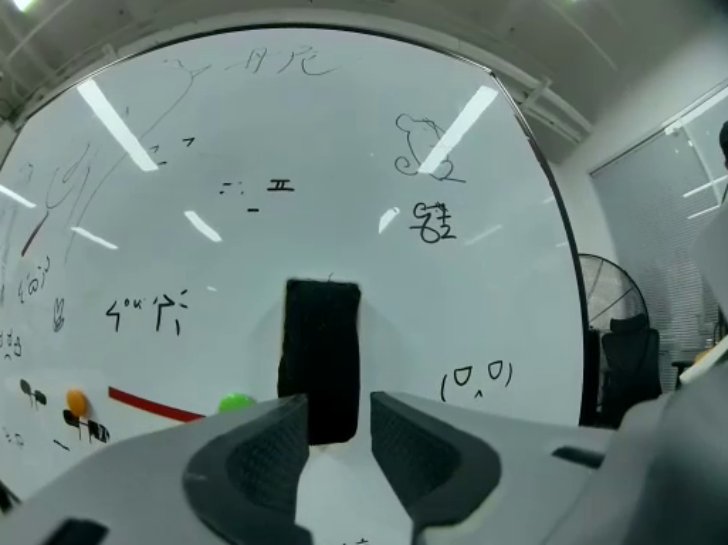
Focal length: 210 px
**Question:** What's the minimum gripper opening that fits around the eraser at (x=322, y=356)?
a. 2 in b. 3 in
**Answer:** a

